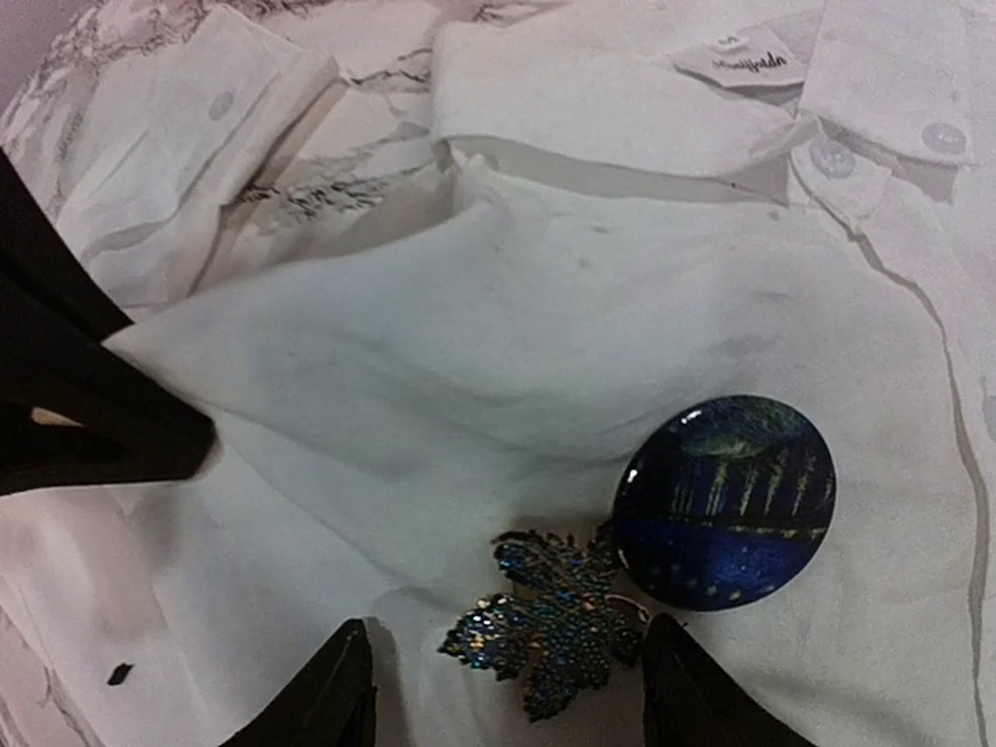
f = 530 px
<question>Should the TCP slide left or right to align with the garment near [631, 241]?</question>
<answer>Right</answer>
<question>Is the round dark blue disc less than 6.4 cm from the gripper's fingertips?</question>
<answer>Yes</answer>
<question>up or down, end-effector frame, gripper line to the garment, how far
(in centimeters)</question>
<answer>6.7 cm up</answer>
<question>Would moving the gripper 2.9 cm in its pointing direction leave it still before the garment?</question>
<answer>Yes</answer>
